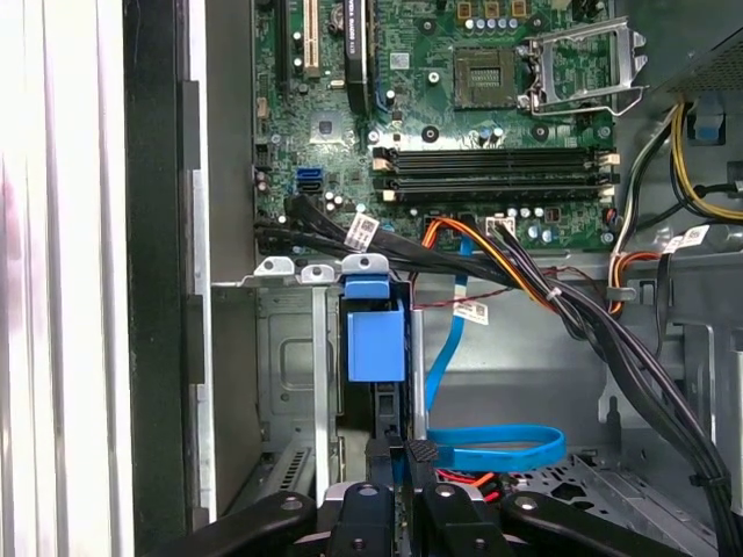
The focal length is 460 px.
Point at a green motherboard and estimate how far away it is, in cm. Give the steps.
Position in the image: (447, 78)
Edges: (257, 125), (612, 125)
Span in pixels = 612 - 257 = 355 px
Actual span ≈ 24.4 cm
Distance from the camera = focal length · actual span / span in pixels = 460 · 24.4 / 355 = 31.6 cm
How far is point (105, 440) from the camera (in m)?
0.336
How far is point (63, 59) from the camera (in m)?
0.340
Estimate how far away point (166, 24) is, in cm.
15.8
